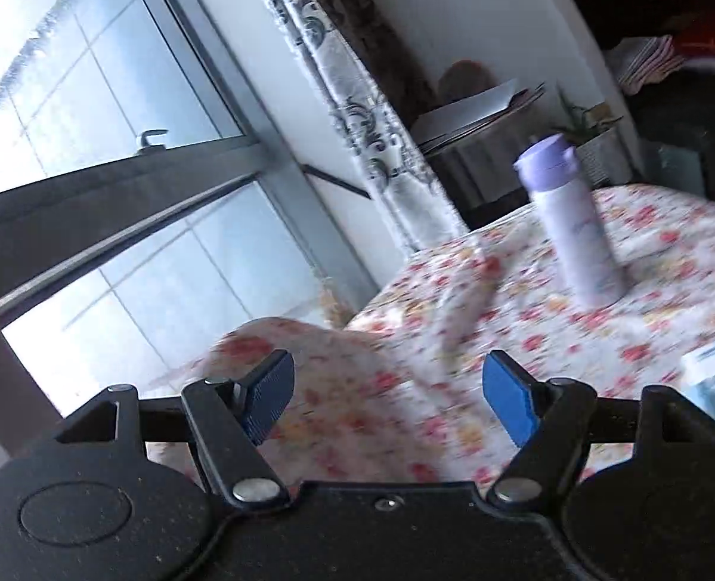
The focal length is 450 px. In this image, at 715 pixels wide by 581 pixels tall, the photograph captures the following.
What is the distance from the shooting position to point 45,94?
1143 mm

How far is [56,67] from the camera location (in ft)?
3.644

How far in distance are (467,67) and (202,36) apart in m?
0.771

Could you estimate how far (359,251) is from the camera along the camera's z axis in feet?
4.291

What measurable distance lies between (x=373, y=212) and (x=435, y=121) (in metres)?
0.365

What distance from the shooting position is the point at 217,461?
0.230 feet

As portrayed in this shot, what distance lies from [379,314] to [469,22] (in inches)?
32.98

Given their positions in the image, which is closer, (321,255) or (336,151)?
(336,151)

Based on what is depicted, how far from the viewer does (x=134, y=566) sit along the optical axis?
0.043 m

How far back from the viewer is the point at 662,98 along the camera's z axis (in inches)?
33.99

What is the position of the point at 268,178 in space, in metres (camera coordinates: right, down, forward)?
(-0.263, -0.323, 1.253)

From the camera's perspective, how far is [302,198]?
1262mm

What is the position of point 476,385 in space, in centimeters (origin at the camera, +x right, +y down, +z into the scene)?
(12.2, 10.0, 44.1)

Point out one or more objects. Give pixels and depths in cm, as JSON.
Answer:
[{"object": "floral cloth", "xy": [684, 294], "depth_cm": 33.6}]

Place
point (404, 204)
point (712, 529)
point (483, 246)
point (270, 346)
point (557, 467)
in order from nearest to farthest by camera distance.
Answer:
point (712, 529) → point (557, 467) → point (270, 346) → point (483, 246) → point (404, 204)

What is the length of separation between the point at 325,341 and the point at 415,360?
0.124 m

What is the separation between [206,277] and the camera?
1.373 m
